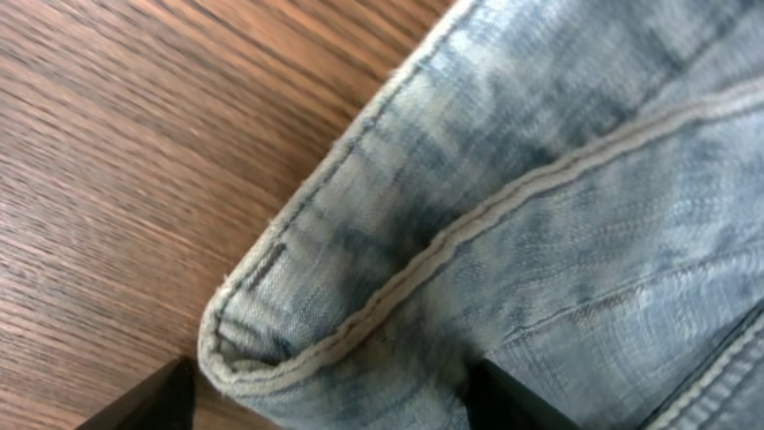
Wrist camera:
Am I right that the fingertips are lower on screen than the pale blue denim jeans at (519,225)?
Yes.

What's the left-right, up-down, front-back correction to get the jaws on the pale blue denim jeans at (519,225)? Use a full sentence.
Seen from the gripper's frame, the fingertips reach the pale blue denim jeans by moving 4.0 cm right, 3.2 cm up and 1.2 cm forward.

